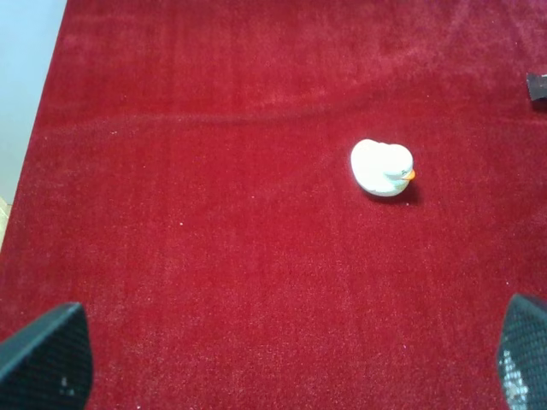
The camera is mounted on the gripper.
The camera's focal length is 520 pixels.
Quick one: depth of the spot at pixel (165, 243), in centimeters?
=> ~39.1 cm
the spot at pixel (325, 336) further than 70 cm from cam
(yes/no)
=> no
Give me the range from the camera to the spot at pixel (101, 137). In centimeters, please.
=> ~43.9 cm
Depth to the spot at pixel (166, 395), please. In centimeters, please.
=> ~34.1 cm
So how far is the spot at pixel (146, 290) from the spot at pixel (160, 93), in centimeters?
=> ~18.6 cm
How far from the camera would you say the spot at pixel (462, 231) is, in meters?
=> ~0.406 m
